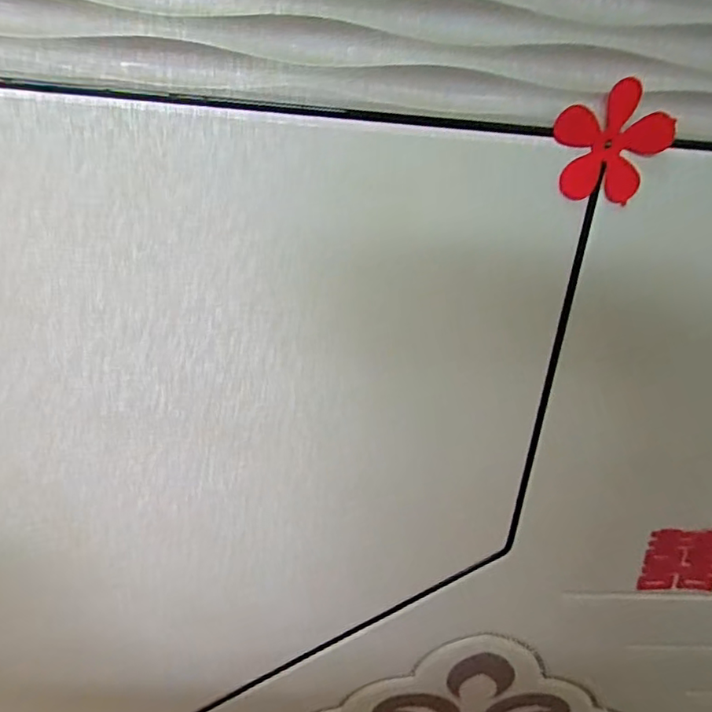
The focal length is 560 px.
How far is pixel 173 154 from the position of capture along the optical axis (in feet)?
0.78

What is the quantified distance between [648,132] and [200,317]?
0.709 feet

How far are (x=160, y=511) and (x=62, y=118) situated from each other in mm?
199

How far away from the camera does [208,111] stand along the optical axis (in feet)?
0.76

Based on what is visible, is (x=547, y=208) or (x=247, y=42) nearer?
(x=247, y=42)

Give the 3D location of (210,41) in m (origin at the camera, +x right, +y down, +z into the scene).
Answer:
(-0.058, -0.126, 0.224)

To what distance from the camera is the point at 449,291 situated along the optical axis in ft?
0.90

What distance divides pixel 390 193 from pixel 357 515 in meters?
0.18

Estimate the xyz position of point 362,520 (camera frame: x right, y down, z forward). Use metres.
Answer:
(0.004, 0.094, 0.319)

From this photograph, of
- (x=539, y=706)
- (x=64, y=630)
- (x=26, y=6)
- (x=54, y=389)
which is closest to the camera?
(x=26, y=6)

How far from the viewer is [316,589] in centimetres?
33.6

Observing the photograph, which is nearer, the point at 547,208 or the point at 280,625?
the point at 547,208

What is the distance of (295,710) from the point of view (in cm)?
38.8

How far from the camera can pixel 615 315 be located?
12.83 inches

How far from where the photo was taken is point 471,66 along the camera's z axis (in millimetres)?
235

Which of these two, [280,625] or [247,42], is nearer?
[247,42]

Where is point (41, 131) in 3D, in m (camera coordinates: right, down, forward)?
(-0.130, -0.092, 0.230)

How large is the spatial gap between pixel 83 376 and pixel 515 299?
0.706 ft

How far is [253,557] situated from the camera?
32.3 cm

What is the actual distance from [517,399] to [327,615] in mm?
179

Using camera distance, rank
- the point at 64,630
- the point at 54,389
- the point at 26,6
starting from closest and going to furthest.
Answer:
the point at 26,6 → the point at 54,389 → the point at 64,630

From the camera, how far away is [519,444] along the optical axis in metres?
0.31

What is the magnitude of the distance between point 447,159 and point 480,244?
0.04 meters
